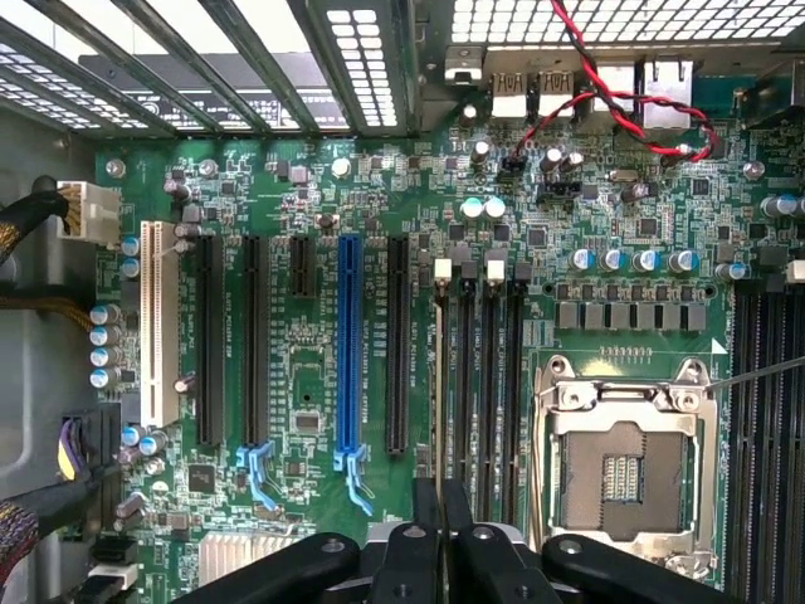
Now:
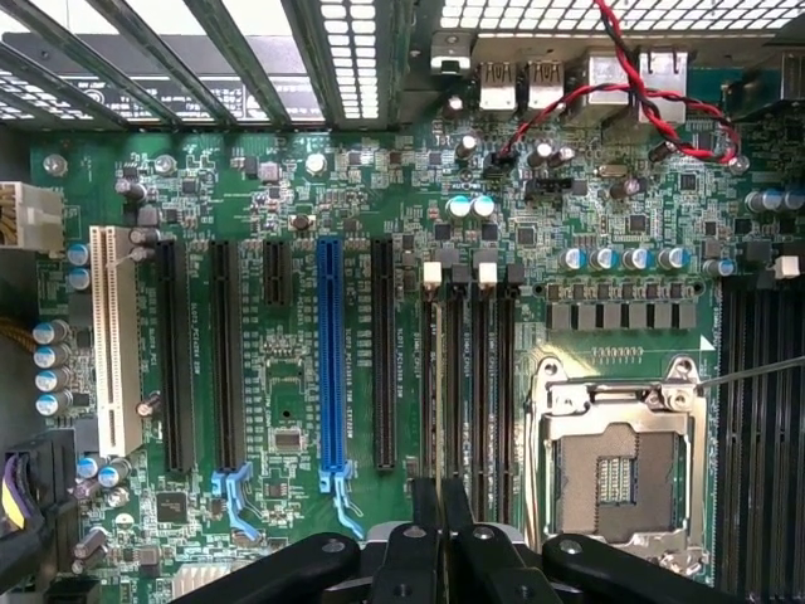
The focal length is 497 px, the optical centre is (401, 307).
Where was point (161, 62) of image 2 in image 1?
[203, 77]
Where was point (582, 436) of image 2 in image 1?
[589, 432]
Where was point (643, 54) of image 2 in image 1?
[648, 64]
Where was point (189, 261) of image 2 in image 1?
[225, 254]
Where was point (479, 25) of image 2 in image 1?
[488, 39]
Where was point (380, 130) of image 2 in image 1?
[400, 137]
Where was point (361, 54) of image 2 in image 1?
[373, 67]
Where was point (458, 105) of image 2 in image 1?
[472, 113]
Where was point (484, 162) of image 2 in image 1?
[498, 167]
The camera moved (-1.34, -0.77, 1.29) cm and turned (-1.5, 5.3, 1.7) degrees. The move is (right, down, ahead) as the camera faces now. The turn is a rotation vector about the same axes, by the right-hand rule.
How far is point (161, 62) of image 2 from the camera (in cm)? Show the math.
Same point in image 1: (203, 77)
Lens distortion: small
With the camera's turn undone = (203, 77) rotated by (1.5, -5.3, -1.7) degrees = (137, 58)
Shift in x = 137 - 161 = -24 px
Pixels from centre = 137 - 401 = -264 px
Depth = (focal length * move right - pixels from centre * move ahead) / shift = (497 * (-1.34) - (-264) * 1.29) / (-24) = (-665.98 - (-340.56)) / (-24) = -325.42 / (-24) = 13.6 cm
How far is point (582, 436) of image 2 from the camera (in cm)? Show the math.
Same point in image 1: (589, 432)
Lens distortion: small
With the camera's turn undone = (589, 432) rotated by (1.5, -5.3, -1.7) degrees = (540, 410)
Shift in x = 540 - 582 = -42 px
Pixels from centre = 540 - 401 = 139 px
Depth = (focal length * move right - pixels from centre * move ahead) / shift = (497 * (-1.34) - 139 * 1.29) / (-42) = (-665.98 - 179.31) / (-42) = -845.29 / (-42) = 20.1 cm
